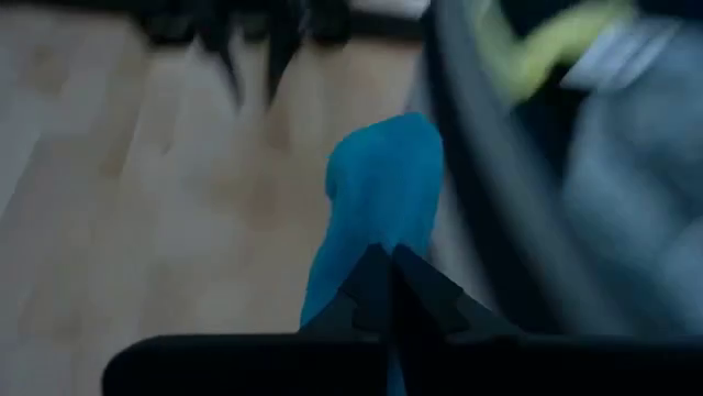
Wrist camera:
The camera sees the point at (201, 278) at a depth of 314 mm.
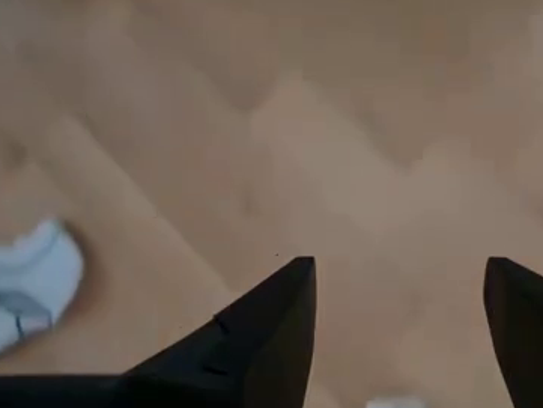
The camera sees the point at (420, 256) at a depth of 282 mm.
